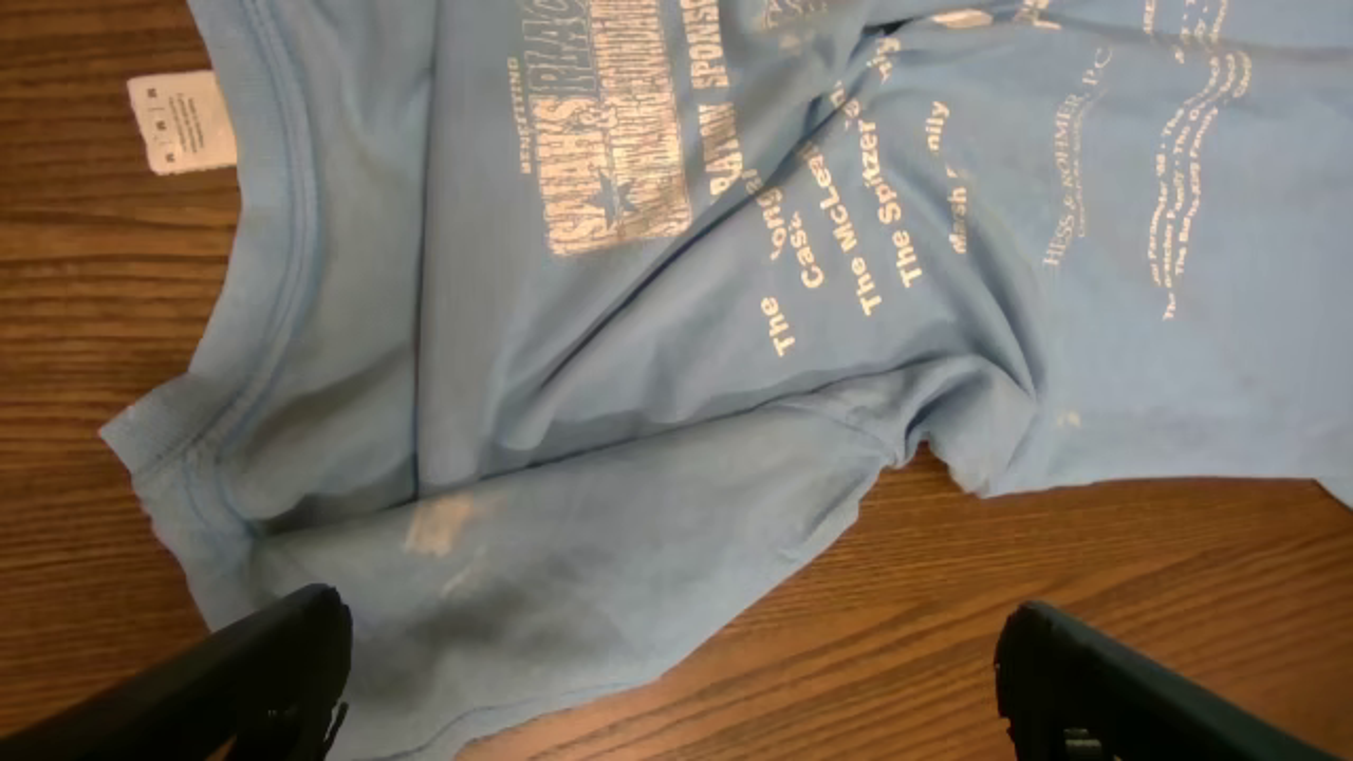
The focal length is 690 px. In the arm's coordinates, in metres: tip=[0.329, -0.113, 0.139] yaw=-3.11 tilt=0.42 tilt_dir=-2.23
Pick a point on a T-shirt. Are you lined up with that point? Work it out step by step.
T-shirt: at (683, 252)
Going straight down, the gripper lands at: (558, 424)
Offset right in the picture ~ 0.044 m
Offset up in the picture ~ 0.059 m
Picture right, in the arm's axes = (cos(yaw), sin(yaw)) = (cos(-3.11), sin(-3.11)) = (-1.000, -0.032)
Picture up, in the arm's axes = (-sin(yaw), cos(yaw)) = (0.032, -1.000)
Move = offset right * picture right + offset up * picture up = 0.044 * (-1.000, -0.032) + 0.059 * (0.032, -1.000) = (-0.042, -0.060) m
New position = tip + move = (0.329, -0.113) + (-0.042, -0.060) = (0.287, -0.173) m
Length of the move = sqrt((-0.042)**2 + (-0.060)**2) = 0.073 m
Lined up (within 0.02 m)? 0.073 >= 0.02, so no
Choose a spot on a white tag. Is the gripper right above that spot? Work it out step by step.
White tag: at (176, 98)
Going straight down, the gripper lands at: (558, 424)
Offset right in the picture ~ -0.107 m
Offset up in the picture ~ 0.098 m
Picture right, in the arm's axes = (cos(yaw), sin(yaw)) = (cos(-3.11), sin(-3.11)) = (-1.000, -0.032)
Picture up, in the arm's axes = (-sin(yaw), cos(yaw)) = (0.032, -1.000)
Move = offset right * picture right + offset up * picture up = -0.107 * (-1.000, -0.032) + 0.098 * (0.032, -1.000) = (0.110, -0.095) m
New position = tip + move = (0.329, -0.113) + (0.110, -0.095) = (0.439, -0.208) m
Length of the move = sqrt(0.110**2 + (-0.095)**2) = 0.145 m
Lined up (within 0.02 m)? 0.145 >= 0.02, so no
